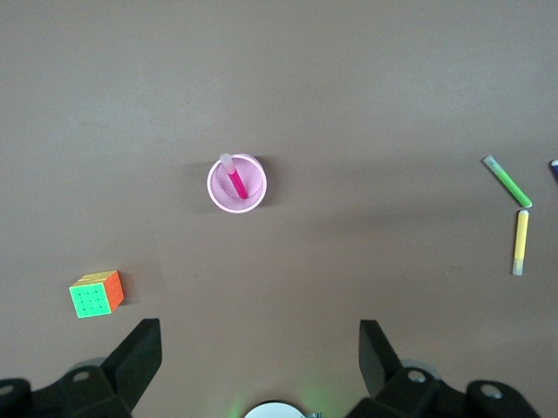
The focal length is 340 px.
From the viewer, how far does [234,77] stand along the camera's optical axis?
0.574 m

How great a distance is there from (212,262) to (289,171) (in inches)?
8.89

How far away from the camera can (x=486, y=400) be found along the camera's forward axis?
9.2 cm

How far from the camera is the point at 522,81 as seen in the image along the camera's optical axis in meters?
0.594

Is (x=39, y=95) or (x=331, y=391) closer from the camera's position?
(x=39, y=95)

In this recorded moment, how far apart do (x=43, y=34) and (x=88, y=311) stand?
0.470 metres

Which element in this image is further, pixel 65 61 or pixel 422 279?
pixel 422 279

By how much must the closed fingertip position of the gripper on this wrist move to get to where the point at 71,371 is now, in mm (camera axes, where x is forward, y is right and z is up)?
(-61, -55, 13)

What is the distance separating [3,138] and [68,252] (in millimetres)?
224

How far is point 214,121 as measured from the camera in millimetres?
588

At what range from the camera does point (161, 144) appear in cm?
59.3

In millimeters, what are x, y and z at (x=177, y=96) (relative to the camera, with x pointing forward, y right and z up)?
(577, -179, 200)

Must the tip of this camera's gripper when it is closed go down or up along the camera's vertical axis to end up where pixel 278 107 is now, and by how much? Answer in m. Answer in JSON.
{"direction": "up", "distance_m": 0.245}

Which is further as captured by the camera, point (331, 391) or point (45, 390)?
point (331, 391)

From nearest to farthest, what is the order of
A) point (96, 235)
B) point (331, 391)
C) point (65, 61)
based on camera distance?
point (65, 61) < point (96, 235) < point (331, 391)

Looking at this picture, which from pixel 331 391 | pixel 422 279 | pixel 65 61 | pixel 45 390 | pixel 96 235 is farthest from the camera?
pixel 331 391

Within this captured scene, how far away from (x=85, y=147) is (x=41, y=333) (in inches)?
15.08

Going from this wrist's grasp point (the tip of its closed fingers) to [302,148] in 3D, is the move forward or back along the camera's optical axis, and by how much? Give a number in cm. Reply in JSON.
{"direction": "forward", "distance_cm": 44.0}

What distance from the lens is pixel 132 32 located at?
55.2cm

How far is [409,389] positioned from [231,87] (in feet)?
1.843

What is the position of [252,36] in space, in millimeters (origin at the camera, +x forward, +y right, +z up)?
(560, -49, 295)

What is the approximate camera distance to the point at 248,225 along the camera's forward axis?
63.0 cm

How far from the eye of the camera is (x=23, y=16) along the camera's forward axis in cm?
54.1

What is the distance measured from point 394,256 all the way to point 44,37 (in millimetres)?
720

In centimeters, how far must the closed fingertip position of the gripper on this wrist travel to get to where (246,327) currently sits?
54.1

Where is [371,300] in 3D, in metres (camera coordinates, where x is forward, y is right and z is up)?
(0.673, 0.180, -0.174)

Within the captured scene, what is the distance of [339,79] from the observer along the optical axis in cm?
58.1
